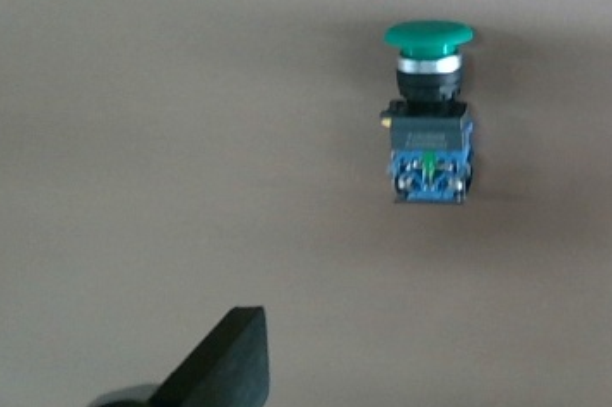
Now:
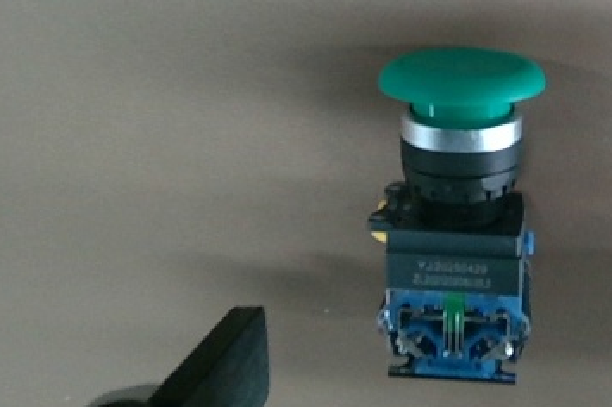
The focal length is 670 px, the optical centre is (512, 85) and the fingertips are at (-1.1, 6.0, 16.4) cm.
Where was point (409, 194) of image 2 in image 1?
[402, 102]
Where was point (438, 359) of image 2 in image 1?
[421, 191]
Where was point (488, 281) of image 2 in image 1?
[446, 144]
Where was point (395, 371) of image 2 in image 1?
[397, 200]
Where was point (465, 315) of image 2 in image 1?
[434, 164]
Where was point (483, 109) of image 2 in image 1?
[439, 48]
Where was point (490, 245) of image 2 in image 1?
[446, 124]
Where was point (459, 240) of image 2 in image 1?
[429, 122]
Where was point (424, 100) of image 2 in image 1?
[407, 45]
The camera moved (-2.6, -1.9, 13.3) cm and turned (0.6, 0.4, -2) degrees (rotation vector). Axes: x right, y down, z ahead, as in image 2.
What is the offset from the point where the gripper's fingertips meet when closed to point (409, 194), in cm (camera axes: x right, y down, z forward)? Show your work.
Match in image 1: (402, 102)
Lens distortion: small
Without the rotation = (402, 102) rotated by (-0.6, -0.4, 2) degrees = (397, 105)
Disparity in y = 105 − 194 = -89 px
Pixels from centre = 105 − 85 = 20 px
Depth = (focal length × move down − pixels from centre × move ahead) ÷ disparity = (670 × (-1.9) − 20 × 13.3) ÷ (-89) = (-1273 − 266) ÷ (-89) = -1539 ÷ (-89) = 17.3 cm
Right of the camera = (x − centre x) × depth ÷ focal length = (409 − 512) × 17.3 ÷ 670 = -2.7 cm
Down from the camera = (y − centre y) × depth ÷ focal length = (194 − 85) × 17.3 ÷ 670 = 2.8 cm
Offset = (right, down, depth) − fingertips = (-2.7, 2.8, 17.3) − (-1.1, 6.0, 16.4) = (-1.6, -3.2, 0.9) cm
Between the fingers? no
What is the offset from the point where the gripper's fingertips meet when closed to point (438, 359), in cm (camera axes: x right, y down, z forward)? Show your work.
Match in image 1: (421, 191)
Lens distortion: small
Without the rotation = (421, 191) rotated by (-0.6, -0.4, 2) degrees = (412, 195)
Disparity in y = 195 − 359 = -164 px
Pixels from centre = 195 − 85 = 110 px
Depth = (focal length × move down − pixels from centre × move ahead) ÷ disparity = (670 × (-1.9) − 110 × 13.3) ÷ (-164) = (-1273 − 1463) ÷ (-164) = -2736 ÷ (-164) = 16.7 cm
Right of the camera = (x − centre x) × depth ÷ focal length = (438 − 512) × 16.7 ÷ 670 = -1.8 cm
Down from the camera = (y − centre y) × depth ÷ focal length = (359 − 85) × 16.7 ÷ 670 = 6.8 cm
Offset = (right, down, depth) − fingertips = (-1.8, 6.8, 16.7) − (-1.1, 6.0, 16.4) = (-0.7, 0.8, 0.3) cm
Between the fingers? yes
